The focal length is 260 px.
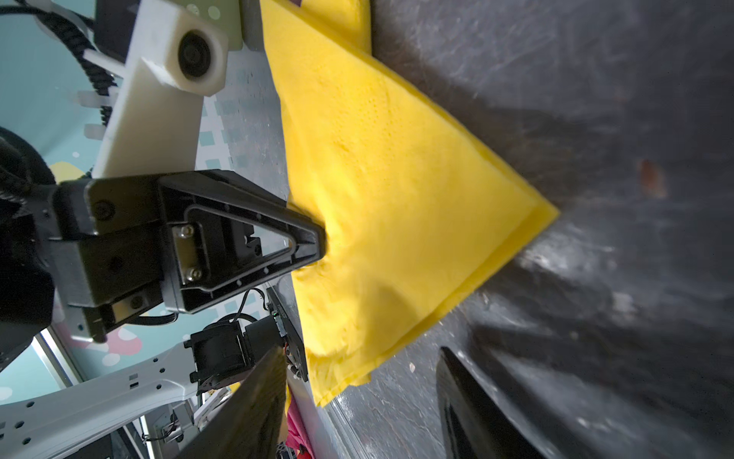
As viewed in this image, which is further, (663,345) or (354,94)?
(354,94)

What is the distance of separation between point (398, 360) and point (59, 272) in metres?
0.157

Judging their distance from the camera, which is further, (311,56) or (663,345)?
(311,56)

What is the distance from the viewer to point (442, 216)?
0.250ft

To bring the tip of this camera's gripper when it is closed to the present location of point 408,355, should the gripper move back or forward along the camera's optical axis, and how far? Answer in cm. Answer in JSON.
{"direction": "forward", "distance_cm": 4.0}

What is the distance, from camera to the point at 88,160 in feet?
1.663

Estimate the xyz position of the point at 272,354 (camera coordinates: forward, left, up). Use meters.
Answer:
(0.088, 0.030, -0.043)

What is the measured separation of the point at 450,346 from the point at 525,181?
7.0cm

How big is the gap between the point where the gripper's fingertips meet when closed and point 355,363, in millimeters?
15

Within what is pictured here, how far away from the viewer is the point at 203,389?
353mm

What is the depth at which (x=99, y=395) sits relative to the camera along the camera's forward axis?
12.06 inches

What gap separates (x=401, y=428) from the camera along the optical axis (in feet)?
0.533

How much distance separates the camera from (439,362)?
89 millimetres

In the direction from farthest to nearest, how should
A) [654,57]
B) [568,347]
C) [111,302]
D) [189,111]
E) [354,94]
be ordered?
[189,111], [111,302], [354,94], [568,347], [654,57]

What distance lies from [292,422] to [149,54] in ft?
2.428

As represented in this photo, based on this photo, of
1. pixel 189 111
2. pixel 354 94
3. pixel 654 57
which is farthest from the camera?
pixel 189 111

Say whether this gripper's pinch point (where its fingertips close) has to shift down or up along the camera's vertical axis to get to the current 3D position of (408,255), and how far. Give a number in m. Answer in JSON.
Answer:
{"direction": "up", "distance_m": 0.039}

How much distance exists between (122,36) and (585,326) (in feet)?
0.636

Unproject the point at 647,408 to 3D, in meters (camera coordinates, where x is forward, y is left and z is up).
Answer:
(0.055, -0.062, -0.038)

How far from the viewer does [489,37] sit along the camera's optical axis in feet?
0.207

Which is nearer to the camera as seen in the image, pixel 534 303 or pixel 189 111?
pixel 534 303

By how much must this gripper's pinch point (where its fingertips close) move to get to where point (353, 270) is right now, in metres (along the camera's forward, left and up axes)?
(0.013, 0.002, 0.031)

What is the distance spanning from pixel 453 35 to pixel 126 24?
0.450 ft

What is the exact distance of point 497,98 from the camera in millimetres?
65

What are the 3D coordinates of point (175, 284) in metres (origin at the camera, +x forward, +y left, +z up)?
(0.126, 0.091, -0.030)

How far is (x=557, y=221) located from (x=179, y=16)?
0.513 ft

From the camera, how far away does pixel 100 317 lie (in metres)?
0.110
